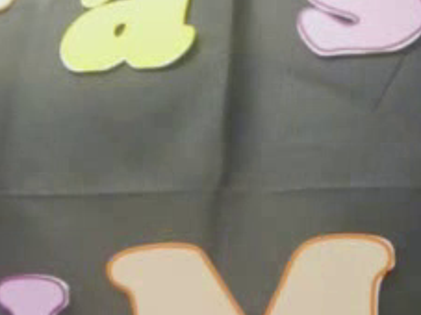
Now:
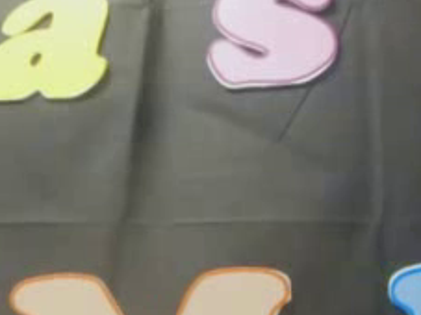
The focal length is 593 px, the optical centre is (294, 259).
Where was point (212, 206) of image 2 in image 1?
[311, 173]
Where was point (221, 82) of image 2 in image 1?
[313, 50]
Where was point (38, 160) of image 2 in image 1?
[128, 130]
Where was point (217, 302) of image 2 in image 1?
[320, 270]
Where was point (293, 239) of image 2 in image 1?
[395, 206]
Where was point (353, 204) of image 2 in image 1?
out of view
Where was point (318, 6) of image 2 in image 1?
out of view
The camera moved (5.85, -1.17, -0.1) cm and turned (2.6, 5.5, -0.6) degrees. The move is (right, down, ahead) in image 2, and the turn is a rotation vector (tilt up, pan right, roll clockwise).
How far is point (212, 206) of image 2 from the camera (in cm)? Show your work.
Match in image 1: (311, 173)
Lens distortion: too large to triangulate
Depth by eye ≈ 77.1 cm
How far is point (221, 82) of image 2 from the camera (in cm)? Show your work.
Match in image 1: (313, 50)
Lens distortion: too large to triangulate
Depth by eye ≈ 80.7 cm
